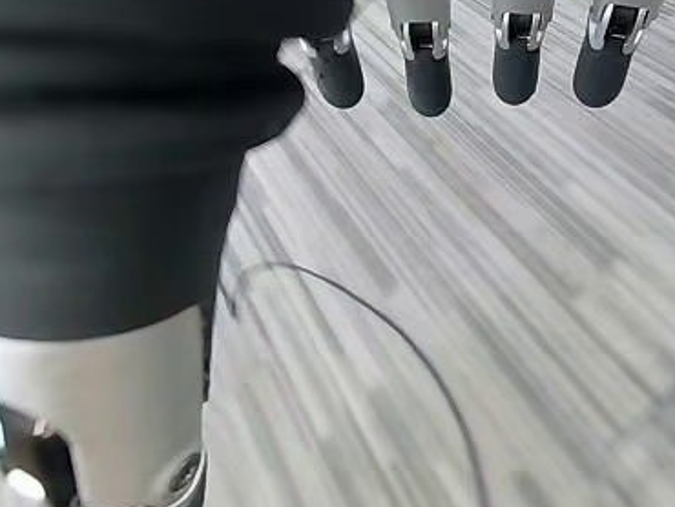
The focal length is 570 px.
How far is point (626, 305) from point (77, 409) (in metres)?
0.666

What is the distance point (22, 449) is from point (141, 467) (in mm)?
12

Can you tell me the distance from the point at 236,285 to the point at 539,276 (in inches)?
19.92

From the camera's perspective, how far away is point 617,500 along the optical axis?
564 millimetres

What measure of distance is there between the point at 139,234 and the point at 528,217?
0.732 meters

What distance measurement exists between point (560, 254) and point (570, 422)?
201mm

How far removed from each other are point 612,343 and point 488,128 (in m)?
0.360

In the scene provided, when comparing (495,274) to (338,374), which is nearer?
(495,274)

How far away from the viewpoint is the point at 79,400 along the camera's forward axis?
0.064m

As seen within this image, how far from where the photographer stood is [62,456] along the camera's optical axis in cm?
6.8

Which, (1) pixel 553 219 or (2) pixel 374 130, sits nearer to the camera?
(1) pixel 553 219

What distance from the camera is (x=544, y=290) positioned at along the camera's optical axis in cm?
68.5

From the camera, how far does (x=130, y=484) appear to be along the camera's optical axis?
72 mm

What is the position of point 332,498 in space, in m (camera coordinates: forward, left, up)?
(0.742, 0.005, -0.308)

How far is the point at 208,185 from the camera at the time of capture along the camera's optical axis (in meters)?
0.059

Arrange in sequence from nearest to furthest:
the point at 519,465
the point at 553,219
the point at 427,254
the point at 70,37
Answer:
the point at 70,37 → the point at 519,465 → the point at 553,219 → the point at 427,254

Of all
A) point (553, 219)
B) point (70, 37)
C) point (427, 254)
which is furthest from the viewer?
point (427, 254)

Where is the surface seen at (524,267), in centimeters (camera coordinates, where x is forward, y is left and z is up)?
(71.1, -23.7, -1.7)

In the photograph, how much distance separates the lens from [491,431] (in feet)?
2.164

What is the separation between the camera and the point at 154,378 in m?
0.066

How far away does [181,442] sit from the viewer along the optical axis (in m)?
0.075

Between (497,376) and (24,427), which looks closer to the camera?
(24,427)

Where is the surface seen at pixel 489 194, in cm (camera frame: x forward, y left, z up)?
(77.9, -21.1, 8.3)
